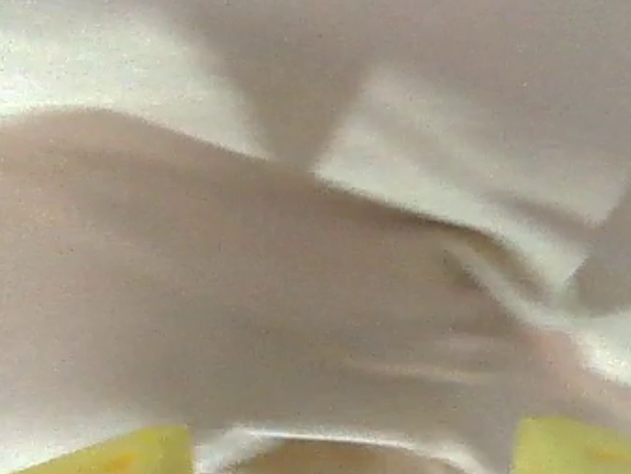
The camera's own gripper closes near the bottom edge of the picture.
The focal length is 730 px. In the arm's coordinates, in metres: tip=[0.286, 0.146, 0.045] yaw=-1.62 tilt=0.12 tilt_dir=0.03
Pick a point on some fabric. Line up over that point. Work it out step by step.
Fabric: at (334, 100)
Spot straight below the gripper: (354, 325)
Offset right in the image ≈ -0.003 m
Offset up in the image ≈ 0.040 m
Image right, in the arm's axes = (cos(yaw), sin(yaw)) = (cos(-1.62), sin(-1.62)) = (-0.049, -0.999)
Image up, in the arm's axes = (-sin(yaw), cos(yaw)) = (0.999, -0.049)
Move = offset right × image right + offset up × image up = -0.003 × (-0.049, -0.999) + 0.040 × (0.999, -0.049) = (0.040, 0.001) m
New position = tip + move = (0.286, 0.146) + (0.040, 0.001) = (0.326, 0.147) m
Distance to move = √(0.040² + 0.001²) = 0.040 m
Lined up before moving (within 0.02 m)? 0.040 ≥ 0.02, so no
